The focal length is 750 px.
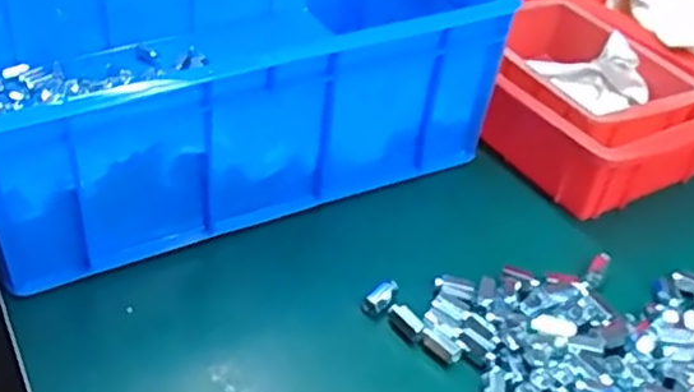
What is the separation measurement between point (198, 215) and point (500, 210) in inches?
7.71

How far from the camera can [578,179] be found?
1.649 ft

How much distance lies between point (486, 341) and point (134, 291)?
198 millimetres

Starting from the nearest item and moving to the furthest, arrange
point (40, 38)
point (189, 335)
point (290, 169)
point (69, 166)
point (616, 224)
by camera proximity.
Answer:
1. point (69, 166)
2. point (189, 335)
3. point (290, 169)
4. point (616, 224)
5. point (40, 38)

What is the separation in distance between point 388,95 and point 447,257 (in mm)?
104

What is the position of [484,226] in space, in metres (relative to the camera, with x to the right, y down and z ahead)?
(0.083, 0.018, 0.493)

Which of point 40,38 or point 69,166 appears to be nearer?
point 69,166

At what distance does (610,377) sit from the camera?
1.326 ft

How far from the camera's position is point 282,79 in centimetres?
41.8

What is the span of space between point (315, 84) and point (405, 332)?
0.15 metres

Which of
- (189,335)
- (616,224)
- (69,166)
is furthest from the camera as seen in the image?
(616,224)

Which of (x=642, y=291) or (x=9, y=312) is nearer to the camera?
(x=9, y=312)

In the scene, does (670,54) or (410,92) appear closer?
(410,92)

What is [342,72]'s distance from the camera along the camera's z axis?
43.5 cm

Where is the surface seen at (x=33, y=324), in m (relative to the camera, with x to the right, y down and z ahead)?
(-0.178, 0.074, 0.414)

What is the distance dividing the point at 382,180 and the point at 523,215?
3.60 inches

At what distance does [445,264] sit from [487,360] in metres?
0.07

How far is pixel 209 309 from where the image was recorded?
0.44 metres

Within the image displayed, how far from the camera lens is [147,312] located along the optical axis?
43.0 centimetres

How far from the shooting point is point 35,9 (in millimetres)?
593

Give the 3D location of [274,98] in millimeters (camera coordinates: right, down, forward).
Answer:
(-42, -55, 426)

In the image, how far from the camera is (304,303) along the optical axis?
44.0 centimetres

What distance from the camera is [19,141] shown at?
1.162 feet
